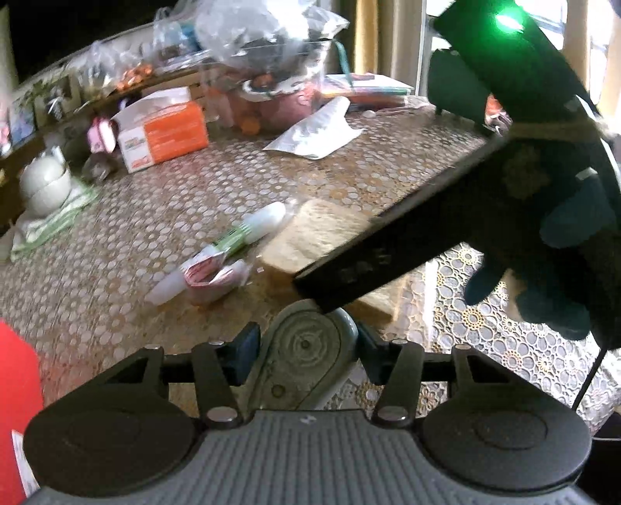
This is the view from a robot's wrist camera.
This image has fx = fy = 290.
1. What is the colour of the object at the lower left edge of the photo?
Red
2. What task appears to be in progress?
Handling a small object with a gripper
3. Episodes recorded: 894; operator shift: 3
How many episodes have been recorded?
894 episodes
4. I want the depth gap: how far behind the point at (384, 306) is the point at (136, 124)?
Roughly 165mm farther from the camera.
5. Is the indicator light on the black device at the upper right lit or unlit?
Lit
